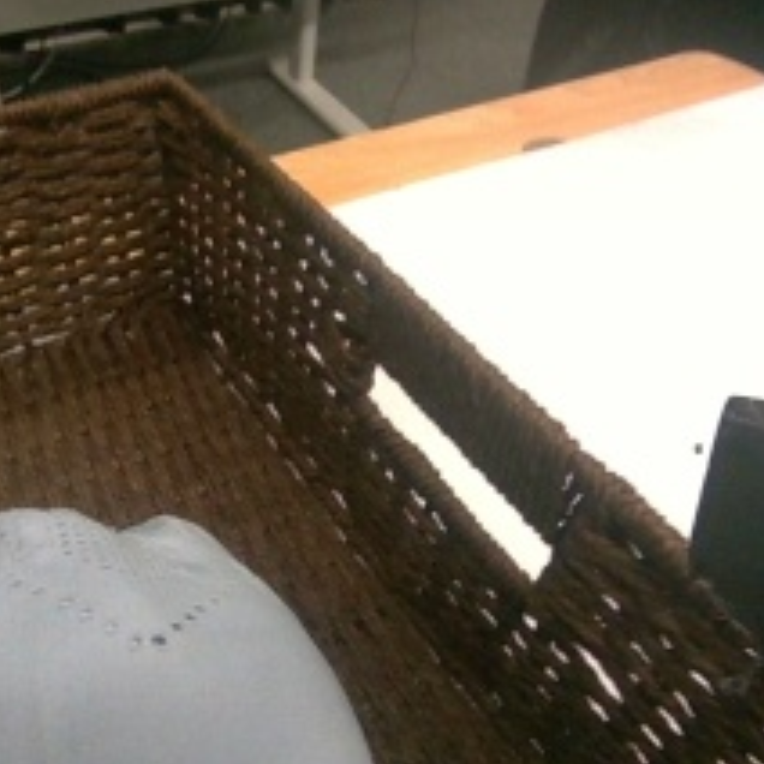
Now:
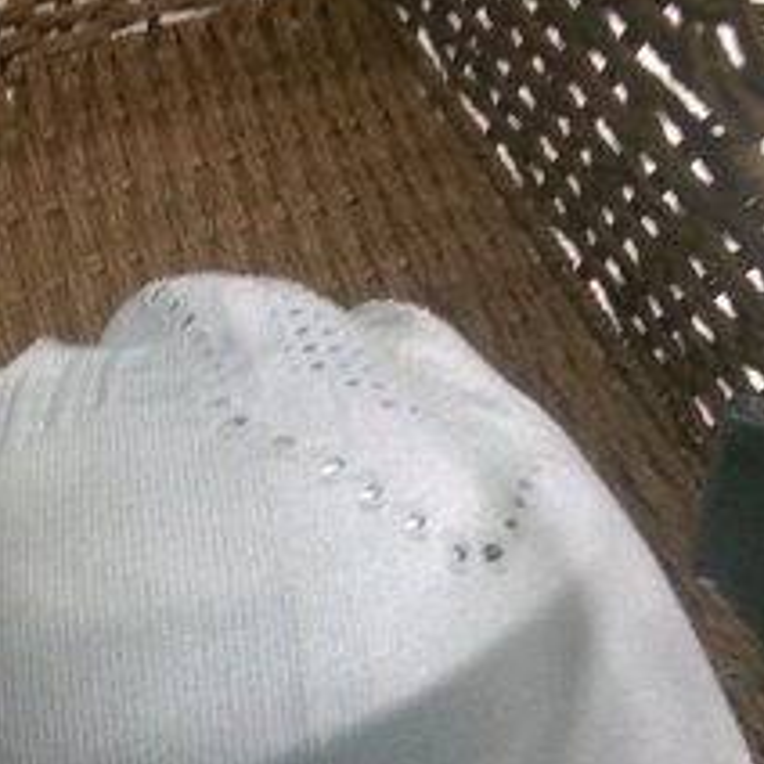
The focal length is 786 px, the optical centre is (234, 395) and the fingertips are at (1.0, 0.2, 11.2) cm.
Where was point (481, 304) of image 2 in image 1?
[255, 512]
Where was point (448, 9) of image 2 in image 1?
[223, 318]
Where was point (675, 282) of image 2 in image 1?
[359, 482]
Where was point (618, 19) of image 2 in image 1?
[293, 329]
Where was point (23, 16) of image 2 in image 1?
out of view
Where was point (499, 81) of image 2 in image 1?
[256, 363]
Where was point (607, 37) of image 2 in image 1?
[291, 339]
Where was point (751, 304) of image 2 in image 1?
[390, 491]
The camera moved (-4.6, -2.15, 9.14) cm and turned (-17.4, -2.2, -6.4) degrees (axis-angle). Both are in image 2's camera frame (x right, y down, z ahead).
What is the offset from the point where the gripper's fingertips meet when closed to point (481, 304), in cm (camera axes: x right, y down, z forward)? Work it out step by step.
Match in image 1: (255, 512)
Lens distortion: small
With the camera's turn undone = (255, 512) rotated by (17.4, 2.2, 6.4) degrees = (286, 275)
Shift in x = 286 − 481 = -195 px
Pixels from centre = 286 − 234 = 52 px
Depth = (focal length × move right − pixels from centre × move ahead) / shift = (786 × (-4.6) − 52 × 9.14) / (-195) = (-3615.6 − 475.28) / (-195) = -4090.88 / (-195) = 21.0 cm
Right of the camera = (x − centre x) × depth / focal length = (481 − 234) × 21.0 / 786 = 6.6 cm
Down from the camera = (y − centre y) × depth / focal length = (304 − 395) × 21.0 / 786 = -2.4 cm
From the fingertips = (right, down, depth) − fingertips = (6.6, -2.4, 21.0) − (1.0, 0.2, 11.2) = (5.6, -2.6, 9.8) cm
Would the fingertips close on that exact spot? no
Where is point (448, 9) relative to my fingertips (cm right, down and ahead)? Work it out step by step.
Match in image 1: (223, 318)
Lens distortion: small
With the camera's turn undone = (223, 318) rotated by (17.4, 2.2, 6.4) degrees = (277, 63)
Shift in x = 277 − 448 = -171 px
Pixels from centre = 277 − 234 = 43 px
Depth = (focal length × move right − pixels from centre × move ahead) / shift = (786 × (-4.6) − 43 × 9.14) / (-171) = (-3615.6 − 393.02) / (-171) = -4008.62 / (-171) = 23.4 cm
Right of the camera ≈ 6.5 cm
Down from the camera ≈ -11.7 cm
From the fingertips = (right, down, depth) − fingertips = (6.5, -11.7, 23.4) − (1.0, 0.2, 11.2) = (5.5, -11.9, 12.2) cm
Would the fingertips close on that exact spot? no
